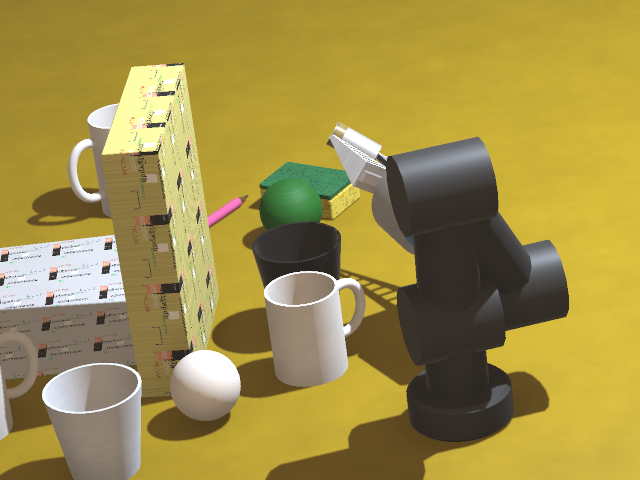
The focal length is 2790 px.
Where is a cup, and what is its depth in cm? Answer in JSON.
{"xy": [97, 420], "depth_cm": 250.7}
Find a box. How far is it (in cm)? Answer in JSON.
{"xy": [160, 223], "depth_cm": 260.3}
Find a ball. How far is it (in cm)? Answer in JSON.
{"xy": [205, 385], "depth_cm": 259.6}
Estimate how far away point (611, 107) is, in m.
3.162
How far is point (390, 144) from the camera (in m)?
3.143
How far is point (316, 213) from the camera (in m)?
2.927
